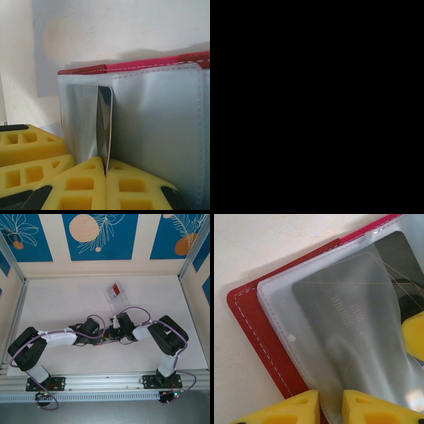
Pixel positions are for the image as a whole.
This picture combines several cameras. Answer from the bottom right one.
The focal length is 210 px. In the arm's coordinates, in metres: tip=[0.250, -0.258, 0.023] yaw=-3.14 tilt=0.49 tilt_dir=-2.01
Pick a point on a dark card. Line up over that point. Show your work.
Dark card: at (344, 323)
Spot straight below the gripper: (331, 398)
Gap right in the picture ≈ 0.005 m
Gap up in the picture ≈ 0.034 m
Picture right, in the arm's axes = (cos(yaw), sin(yaw)) = (cos(-3.14), sin(-3.14)) = (-1.000, -0.002)
Picture up, in the arm's axes = (-sin(yaw), cos(yaw)) = (0.002, -1.000)
Move = gap right × picture right + gap up × picture up = 0.005 × (-1.000, -0.002) + 0.034 × (0.002, -1.000) = (-0.005, -0.034) m
Goal = tip + move = (0.250, -0.258) + (-0.005, -0.034) = (0.245, -0.292) m
Length of the move = √((-0.005)² + (-0.034)²) = 0.034 m
Lined up before the move (within 0.02 m)? 0.034 ≥ 0.02, so no
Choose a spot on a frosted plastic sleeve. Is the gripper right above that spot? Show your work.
Frosted plastic sleeve: at (281, 307)
Spot straight below the gripper: (331, 398)
Gap right in the picture ≈ -0.022 m
Gap up in the picture ≈ 0.041 m
Picture right, in the arm's axes = (cos(yaw), sin(yaw)) = (cos(-3.14), sin(-3.14)) = (-1.000, -0.002)
Picture up, in the arm's axes = (-sin(yaw), cos(yaw)) = (0.002, -1.000)
Move = gap right × picture right + gap up × picture up = -0.022 × (-1.000, -0.002) + 0.041 × (0.002, -1.000) = (0.022, -0.041) m
Goal = tip + move = (0.250, -0.258) + (0.022, -0.041) = (0.272, -0.299) m
Length of the move = √(0.022² + (-0.041)²) = 0.047 m
Lined up (within 0.02 m)? 0.047 ≥ 0.02, so no
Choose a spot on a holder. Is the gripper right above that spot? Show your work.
Holder: at (253, 334)
Spot straight below the gripper: (331, 398)
Gap right in the picture ≈ -0.035 m
Gap up in the picture ≈ 0.030 m
Picture right, in the arm's axes = (cos(yaw), sin(yaw)) = (cos(-3.14), sin(-3.14)) = (-1.000, -0.002)
Picture up, in the arm's axes = (-sin(yaw), cos(yaw)) = (0.002, -1.000)
Move = gap right × picture right + gap up × picture up = -0.035 × (-1.000, -0.002) + 0.030 × (0.002, -1.000) = (0.035, -0.030) m
Goal = tip + move = (0.250, -0.258) + (0.035, -0.030) = (0.285, -0.288) m
Length of the move = √(0.035² + (-0.030)²) = 0.046 m
Lined up (within 0.02 m)? 0.046 ≥ 0.02, so no
